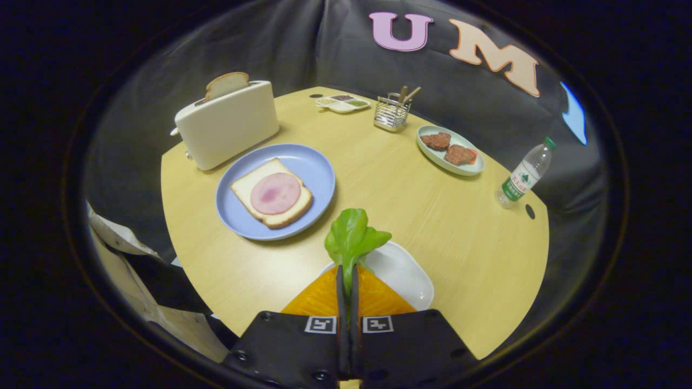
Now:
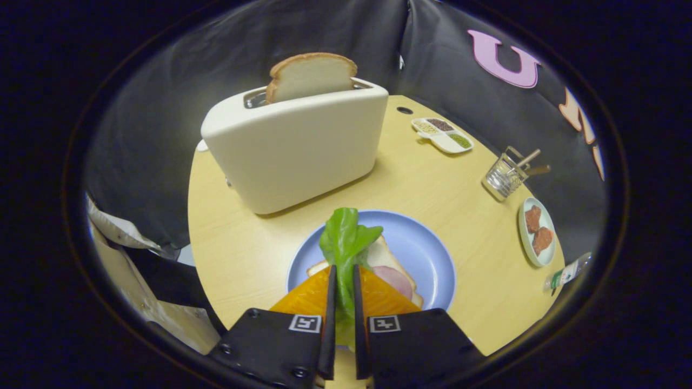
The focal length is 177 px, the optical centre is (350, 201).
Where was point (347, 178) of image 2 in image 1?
[259, 138]
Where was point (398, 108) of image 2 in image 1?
[310, 95]
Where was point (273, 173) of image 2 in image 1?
[212, 136]
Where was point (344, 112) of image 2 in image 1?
[243, 97]
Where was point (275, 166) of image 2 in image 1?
[213, 132]
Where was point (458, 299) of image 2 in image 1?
[356, 196]
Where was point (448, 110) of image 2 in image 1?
[358, 88]
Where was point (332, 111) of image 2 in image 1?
[236, 98]
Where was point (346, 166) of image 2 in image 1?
[254, 129]
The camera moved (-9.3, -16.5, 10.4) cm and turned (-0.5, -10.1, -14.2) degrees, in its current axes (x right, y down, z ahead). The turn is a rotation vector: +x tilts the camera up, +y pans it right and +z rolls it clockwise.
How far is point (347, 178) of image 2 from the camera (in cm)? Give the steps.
In image 1: (259, 138)
Lens distortion: too large to triangulate
Estimated depth ≈ 26.4 cm
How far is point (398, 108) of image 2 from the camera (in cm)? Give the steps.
In image 1: (310, 95)
Lens distortion: too large to triangulate
Estimated depth ≈ 50.2 cm
